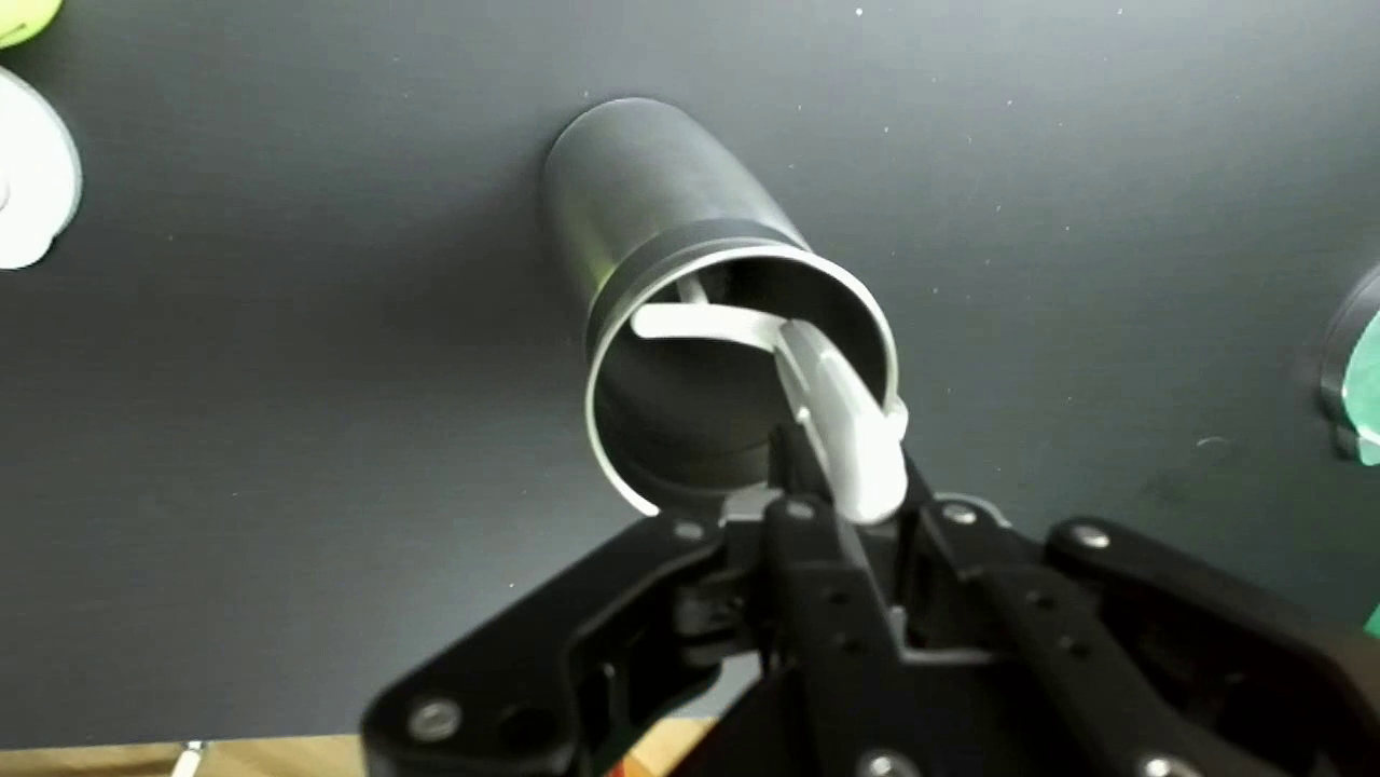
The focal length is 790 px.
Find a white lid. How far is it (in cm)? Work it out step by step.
Position in the image: (40, 168)
Endpoints: (40, 95), (40, 258)
Size in pixels = 258 - 95 = 163 px
Physical size ≈ 7.1 cm
Distance = focal length · physical size / size in pixels = 790 · 7.1 / 163 = 34.4 cm
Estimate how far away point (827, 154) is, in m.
0.419
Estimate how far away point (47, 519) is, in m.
0.429
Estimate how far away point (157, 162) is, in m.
0.361
